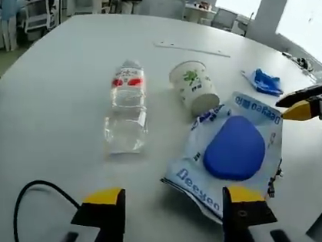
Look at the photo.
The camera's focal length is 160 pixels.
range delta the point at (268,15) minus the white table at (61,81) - 1739 millimetres.
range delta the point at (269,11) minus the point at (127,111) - 1767 millimetres.
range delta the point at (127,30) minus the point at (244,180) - 402 millimetres.
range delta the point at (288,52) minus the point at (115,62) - 1475 millimetres.
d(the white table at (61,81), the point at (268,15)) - 3324 millimetres.
